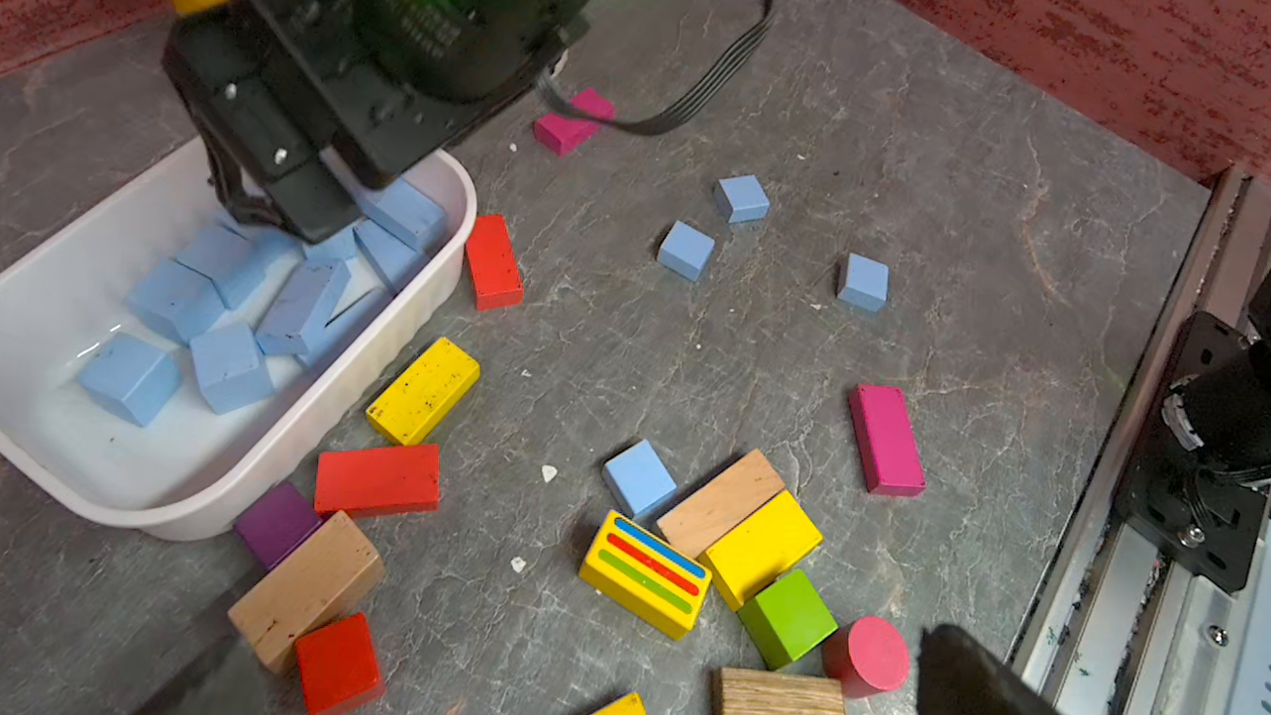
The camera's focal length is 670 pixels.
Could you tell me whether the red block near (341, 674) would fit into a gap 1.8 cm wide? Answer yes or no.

no

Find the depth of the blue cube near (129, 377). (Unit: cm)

33.8 cm

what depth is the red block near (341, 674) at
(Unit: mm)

282 mm

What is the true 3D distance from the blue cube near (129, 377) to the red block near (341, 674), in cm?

17.8 cm

